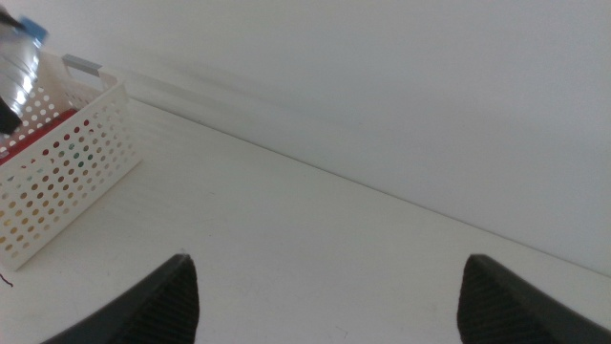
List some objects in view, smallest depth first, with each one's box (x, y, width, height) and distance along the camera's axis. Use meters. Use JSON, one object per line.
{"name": "white perforated plastic basket", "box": [0, 53, 140, 216], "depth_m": 0.527}
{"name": "red object", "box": [0, 109, 77, 56], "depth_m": 0.655}

